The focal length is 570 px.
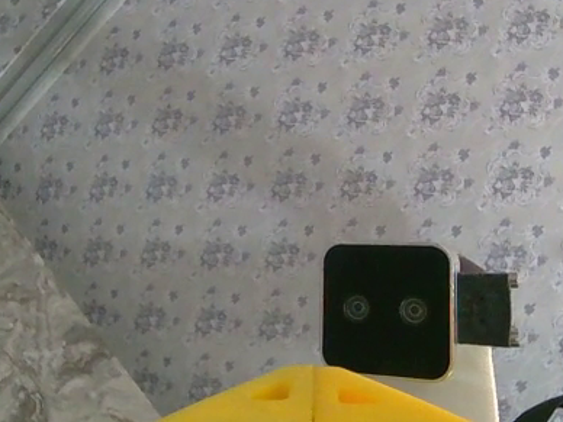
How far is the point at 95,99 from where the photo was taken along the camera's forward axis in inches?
30.74

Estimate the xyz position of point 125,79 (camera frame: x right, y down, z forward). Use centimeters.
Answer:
(-20.9, -17.8, 76.6)

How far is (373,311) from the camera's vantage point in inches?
7.16

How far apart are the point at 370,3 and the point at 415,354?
57.3 centimetres

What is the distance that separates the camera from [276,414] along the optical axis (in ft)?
0.246

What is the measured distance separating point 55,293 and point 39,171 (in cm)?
19.7

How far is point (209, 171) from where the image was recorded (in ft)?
2.408

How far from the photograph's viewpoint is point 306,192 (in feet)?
2.285

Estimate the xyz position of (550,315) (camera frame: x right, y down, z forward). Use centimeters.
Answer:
(29.7, 11.5, 61.9)

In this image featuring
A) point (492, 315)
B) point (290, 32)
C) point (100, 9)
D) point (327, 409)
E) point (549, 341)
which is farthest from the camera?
point (100, 9)

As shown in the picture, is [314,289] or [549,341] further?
[314,289]

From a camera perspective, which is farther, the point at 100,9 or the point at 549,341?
the point at 100,9

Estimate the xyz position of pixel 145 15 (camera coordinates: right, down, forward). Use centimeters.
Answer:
(-18.0, -26.1, 75.3)

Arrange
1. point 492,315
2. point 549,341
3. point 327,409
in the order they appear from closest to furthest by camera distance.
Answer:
1. point 327,409
2. point 492,315
3. point 549,341

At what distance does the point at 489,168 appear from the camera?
0.631 meters

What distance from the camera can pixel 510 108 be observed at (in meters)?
0.621

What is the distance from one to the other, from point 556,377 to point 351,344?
538 mm

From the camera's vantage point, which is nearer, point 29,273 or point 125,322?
point 29,273

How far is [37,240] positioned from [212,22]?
39.2 centimetres

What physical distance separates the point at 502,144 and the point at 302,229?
0.254 m

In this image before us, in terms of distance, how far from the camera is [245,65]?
0.714 meters

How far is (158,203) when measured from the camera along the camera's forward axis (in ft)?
2.486

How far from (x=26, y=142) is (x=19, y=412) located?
0.407 m
